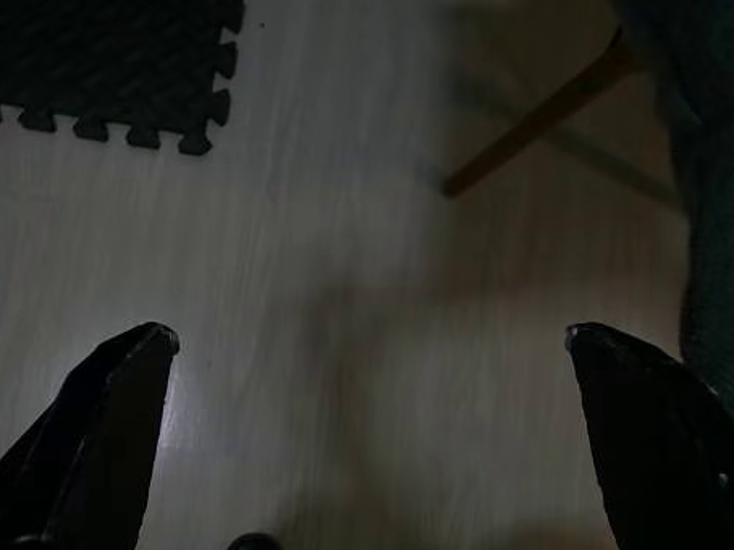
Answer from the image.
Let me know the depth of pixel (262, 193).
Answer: 682 mm
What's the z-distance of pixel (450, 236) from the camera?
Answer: 723 mm
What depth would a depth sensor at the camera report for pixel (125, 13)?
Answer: 677 mm
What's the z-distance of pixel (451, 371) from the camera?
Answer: 687 mm
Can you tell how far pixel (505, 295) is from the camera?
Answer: 720 mm
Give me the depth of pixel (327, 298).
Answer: 672 mm
